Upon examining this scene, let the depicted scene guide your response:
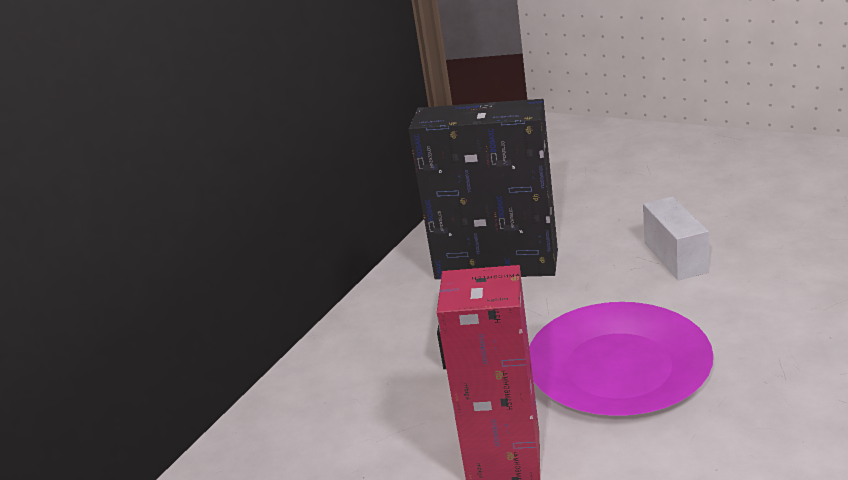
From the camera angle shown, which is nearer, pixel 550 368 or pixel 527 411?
pixel 527 411

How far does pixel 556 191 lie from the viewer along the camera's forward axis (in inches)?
55.66

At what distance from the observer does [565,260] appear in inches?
49.19

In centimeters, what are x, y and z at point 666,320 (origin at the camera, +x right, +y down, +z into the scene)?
(27.3, 9.1, 108.4)

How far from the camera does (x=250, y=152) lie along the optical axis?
1.40m

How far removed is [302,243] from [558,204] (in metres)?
0.42

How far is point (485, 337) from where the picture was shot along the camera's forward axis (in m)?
0.84

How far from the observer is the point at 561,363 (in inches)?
41.71

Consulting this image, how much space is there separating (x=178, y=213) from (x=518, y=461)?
621mm

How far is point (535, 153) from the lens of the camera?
1137 millimetres

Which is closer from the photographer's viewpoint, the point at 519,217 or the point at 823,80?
the point at 519,217

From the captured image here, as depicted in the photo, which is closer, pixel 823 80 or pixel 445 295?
pixel 445 295

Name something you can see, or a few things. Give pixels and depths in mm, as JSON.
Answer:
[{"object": "box", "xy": [490, 372], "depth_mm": 860}]

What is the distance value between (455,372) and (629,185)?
629 mm

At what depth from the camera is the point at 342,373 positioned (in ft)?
3.65

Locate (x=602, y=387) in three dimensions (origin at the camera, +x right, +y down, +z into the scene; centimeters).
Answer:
(18.9, 15.6, 101.8)

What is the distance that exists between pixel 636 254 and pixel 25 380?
0.76m

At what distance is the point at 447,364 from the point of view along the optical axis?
33.83 inches
